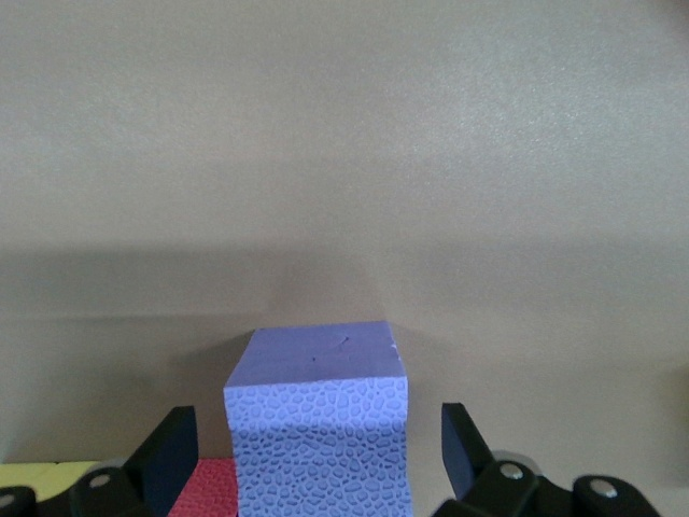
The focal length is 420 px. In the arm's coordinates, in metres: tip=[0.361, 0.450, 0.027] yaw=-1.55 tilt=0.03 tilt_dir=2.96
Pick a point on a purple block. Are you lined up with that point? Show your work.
Purple block: at (318, 430)
Spot straight below the gripper: (319, 411)
Offset right in the picture ≈ 0.002 m
Offset up in the picture ≈ 0.011 m, ignoring height (the point only appears below the landing spot because of the viewpoint)
Picture right, in the arm's axes = (cos(yaw), sin(yaw)) = (cos(-1.55), sin(-1.55)) = (0.021, -1.000)
Picture up, in the arm's axes = (-sin(yaw), cos(yaw)) = (1.000, 0.021)
Move = offset right × picture right + offset up × picture up = 0.002 × (0.021, -1.000) + 0.011 × (1.000, 0.021) = (0.011, -0.002) m
New position = tip + move = (0.361, 0.450) + (0.011, -0.002) = (0.372, 0.448) m
Length of the move = √(0.011² + (-0.002)²) = 0.011 m
Lined up (within 0.02 m)? 0.011 < 0.02, so yes
